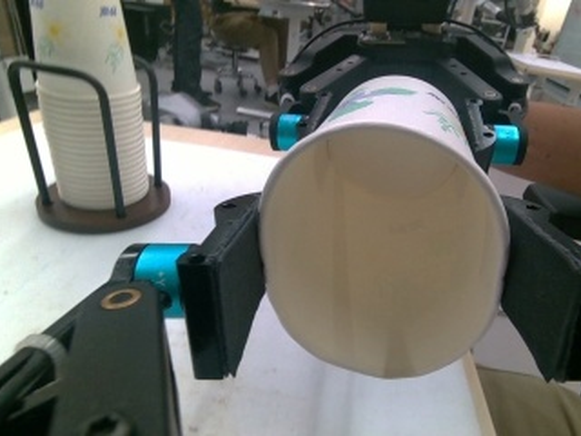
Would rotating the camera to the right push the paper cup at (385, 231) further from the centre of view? no
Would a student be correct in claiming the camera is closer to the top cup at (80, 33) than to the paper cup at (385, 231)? no
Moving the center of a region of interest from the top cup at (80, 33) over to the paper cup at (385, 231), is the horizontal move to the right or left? right
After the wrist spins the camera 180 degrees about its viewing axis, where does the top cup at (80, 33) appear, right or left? right
